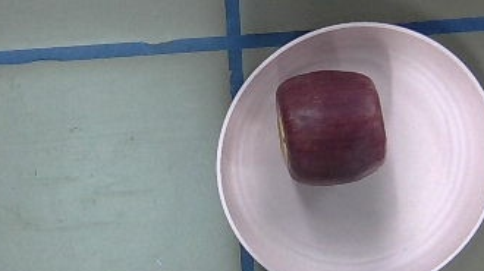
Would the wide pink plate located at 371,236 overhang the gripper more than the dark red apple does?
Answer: yes
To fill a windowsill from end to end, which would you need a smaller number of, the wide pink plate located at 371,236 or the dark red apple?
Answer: the wide pink plate
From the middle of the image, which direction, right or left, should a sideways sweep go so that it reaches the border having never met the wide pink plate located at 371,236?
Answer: left
